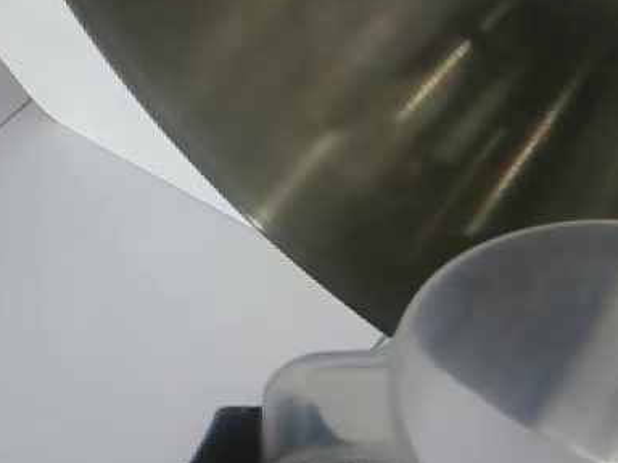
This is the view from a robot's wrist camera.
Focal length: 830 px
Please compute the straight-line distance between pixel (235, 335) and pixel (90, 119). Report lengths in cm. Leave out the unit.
21.0
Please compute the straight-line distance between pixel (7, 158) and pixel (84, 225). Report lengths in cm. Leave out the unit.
11.7
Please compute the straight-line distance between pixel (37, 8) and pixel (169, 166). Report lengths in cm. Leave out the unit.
13.2
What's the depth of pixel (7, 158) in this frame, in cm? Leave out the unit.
66.4
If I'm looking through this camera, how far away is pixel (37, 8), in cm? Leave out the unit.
49.3
